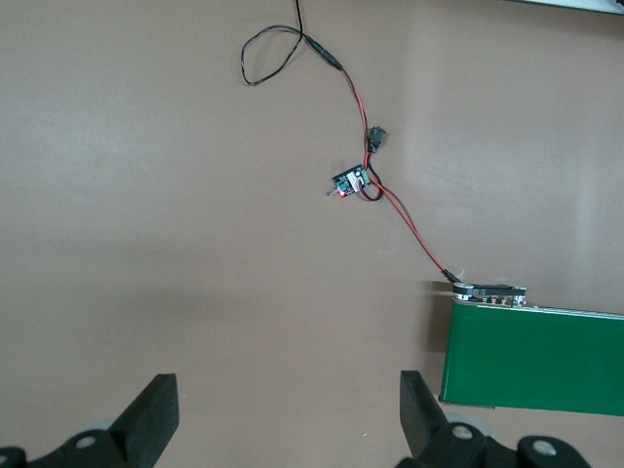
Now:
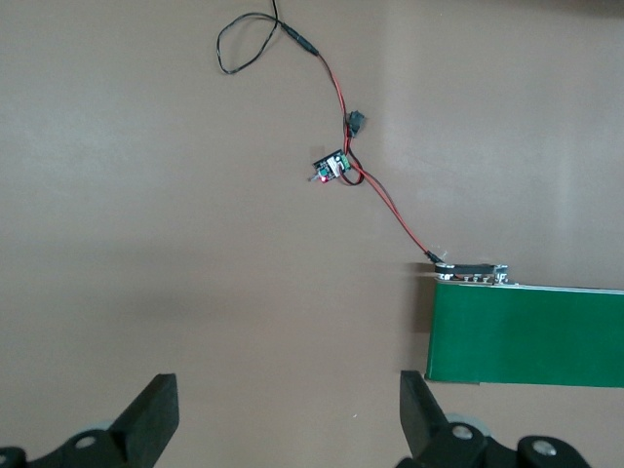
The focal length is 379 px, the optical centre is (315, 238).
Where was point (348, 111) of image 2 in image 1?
[370, 126]
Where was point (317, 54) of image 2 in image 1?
[340, 68]
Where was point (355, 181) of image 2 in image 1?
[374, 197]
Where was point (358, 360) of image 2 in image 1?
[370, 377]
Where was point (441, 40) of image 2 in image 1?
[465, 58]
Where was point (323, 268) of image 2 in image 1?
[338, 283]
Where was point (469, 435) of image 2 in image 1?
on the gripper
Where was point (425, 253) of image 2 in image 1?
[442, 271]
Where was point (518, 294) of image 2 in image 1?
[536, 318]
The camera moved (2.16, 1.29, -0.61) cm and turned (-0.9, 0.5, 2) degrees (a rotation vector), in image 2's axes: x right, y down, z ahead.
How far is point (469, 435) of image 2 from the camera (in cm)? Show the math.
Match in image 1: it moves with the camera, so can't triangulate
Depth by eye ≈ 10.2 cm
